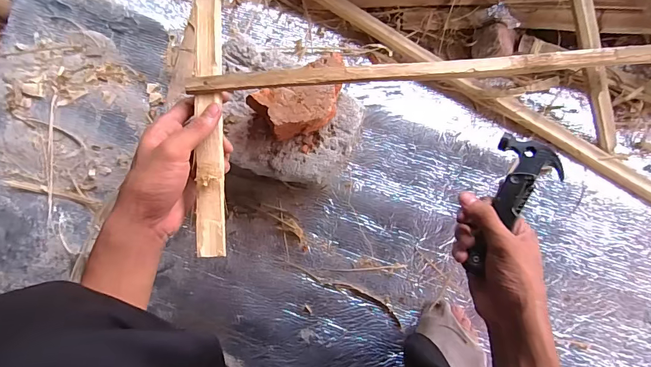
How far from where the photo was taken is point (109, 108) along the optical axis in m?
0.568

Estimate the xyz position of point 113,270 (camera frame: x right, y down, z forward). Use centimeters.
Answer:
(-18.2, 7.5, 32.1)

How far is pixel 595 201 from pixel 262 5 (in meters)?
0.546

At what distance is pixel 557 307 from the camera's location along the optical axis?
489 millimetres

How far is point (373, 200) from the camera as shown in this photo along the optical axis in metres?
0.525

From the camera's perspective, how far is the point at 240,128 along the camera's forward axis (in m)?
0.455

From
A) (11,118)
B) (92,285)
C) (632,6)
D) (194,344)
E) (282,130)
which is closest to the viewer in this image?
(194,344)

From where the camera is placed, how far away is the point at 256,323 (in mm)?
522

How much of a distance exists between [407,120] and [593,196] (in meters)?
0.261

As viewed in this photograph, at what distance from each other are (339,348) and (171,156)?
346 mm

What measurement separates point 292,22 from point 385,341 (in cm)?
48.1

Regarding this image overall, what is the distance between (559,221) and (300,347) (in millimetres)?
385

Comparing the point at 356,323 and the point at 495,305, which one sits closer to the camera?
the point at 495,305

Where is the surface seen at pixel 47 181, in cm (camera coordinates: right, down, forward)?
(-42.1, -0.3, 56.7)

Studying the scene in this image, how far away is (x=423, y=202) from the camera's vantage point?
51.9cm

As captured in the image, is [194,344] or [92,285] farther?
[92,285]

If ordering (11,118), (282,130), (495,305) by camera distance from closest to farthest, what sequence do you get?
1. (495,305)
2. (282,130)
3. (11,118)

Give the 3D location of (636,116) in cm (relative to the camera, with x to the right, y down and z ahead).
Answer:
(41.4, -8.9, 50.1)

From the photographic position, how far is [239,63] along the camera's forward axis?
46.0cm

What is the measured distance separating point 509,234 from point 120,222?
34.6cm

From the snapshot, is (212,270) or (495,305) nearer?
(495,305)

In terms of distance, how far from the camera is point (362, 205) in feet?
1.727

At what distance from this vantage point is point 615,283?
1.580 feet
